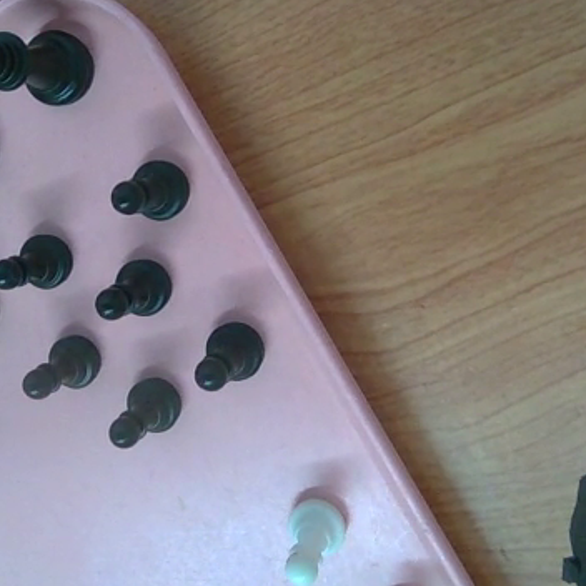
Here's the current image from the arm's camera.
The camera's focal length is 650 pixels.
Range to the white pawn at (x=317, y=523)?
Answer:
Approximately 6.9 in
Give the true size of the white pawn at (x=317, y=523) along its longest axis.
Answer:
Approximately 0.9 in
